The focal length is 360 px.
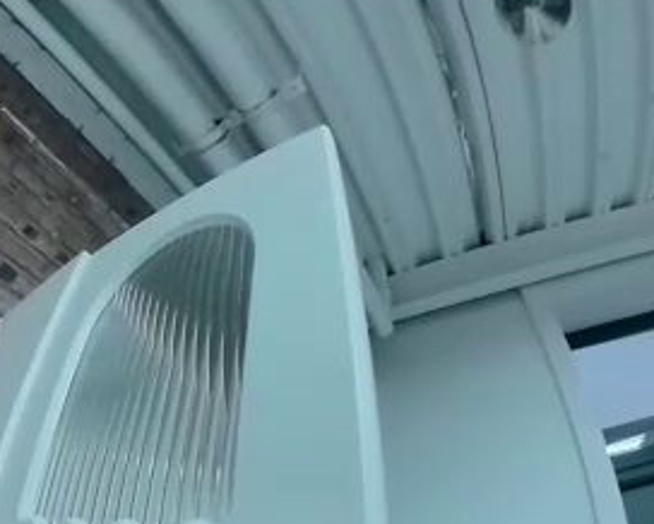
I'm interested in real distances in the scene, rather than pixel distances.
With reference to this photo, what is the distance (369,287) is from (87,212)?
35.23 inches

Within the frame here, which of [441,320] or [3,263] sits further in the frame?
[441,320]

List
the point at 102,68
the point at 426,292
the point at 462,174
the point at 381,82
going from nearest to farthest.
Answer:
the point at 102,68, the point at 381,82, the point at 462,174, the point at 426,292

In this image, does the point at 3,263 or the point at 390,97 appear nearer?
the point at 3,263

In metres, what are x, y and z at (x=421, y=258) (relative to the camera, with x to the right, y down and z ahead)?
(0.455, -0.026, 1.797)

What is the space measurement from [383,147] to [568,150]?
75.5 cm

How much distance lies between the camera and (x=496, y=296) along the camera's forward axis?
1.67 m

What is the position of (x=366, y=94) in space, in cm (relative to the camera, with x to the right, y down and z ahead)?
(14.2, -58.0, 129.7)

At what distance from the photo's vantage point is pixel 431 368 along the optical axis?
153.0cm

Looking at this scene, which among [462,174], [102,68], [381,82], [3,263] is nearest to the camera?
[3,263]

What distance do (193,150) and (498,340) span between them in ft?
4.48

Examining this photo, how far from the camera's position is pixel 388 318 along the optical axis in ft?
4.74

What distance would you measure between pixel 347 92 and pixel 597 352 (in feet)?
5.39

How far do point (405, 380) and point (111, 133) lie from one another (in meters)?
1.43

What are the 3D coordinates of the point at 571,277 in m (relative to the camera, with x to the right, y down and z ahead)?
(1.107, 0.013, 1.570)

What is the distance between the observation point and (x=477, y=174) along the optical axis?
4.995 ft

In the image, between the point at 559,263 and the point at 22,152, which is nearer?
the point at 22,152

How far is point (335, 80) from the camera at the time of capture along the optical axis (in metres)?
1.26

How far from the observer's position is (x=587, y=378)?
5.112 feet

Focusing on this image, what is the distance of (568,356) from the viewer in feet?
4.33

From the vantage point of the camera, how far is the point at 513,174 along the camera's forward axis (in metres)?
1.50

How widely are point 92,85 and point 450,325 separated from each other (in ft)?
5.21

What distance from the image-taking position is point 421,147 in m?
1.44
